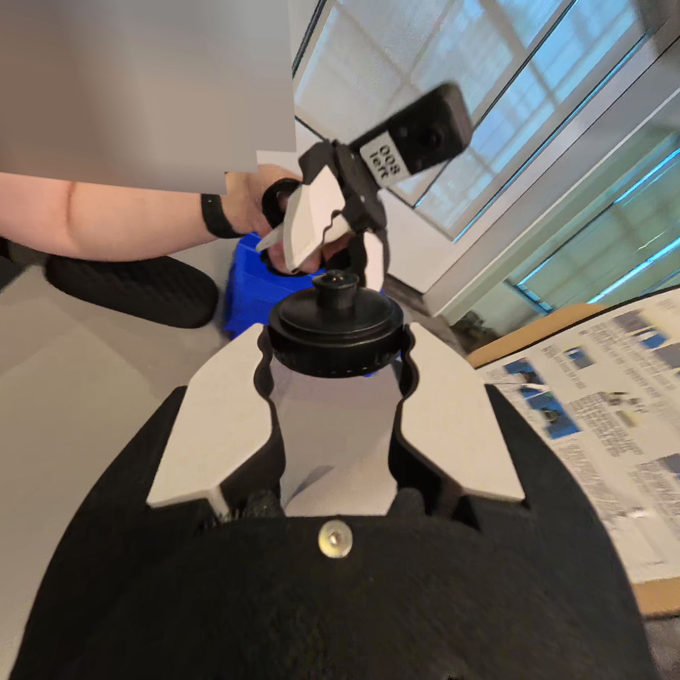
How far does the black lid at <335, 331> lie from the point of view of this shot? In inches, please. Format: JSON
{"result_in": 5}

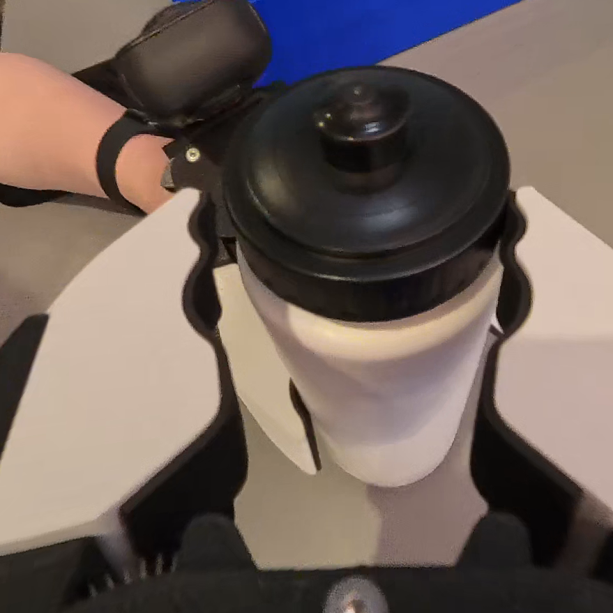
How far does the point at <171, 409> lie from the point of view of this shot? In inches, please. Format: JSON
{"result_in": 3}

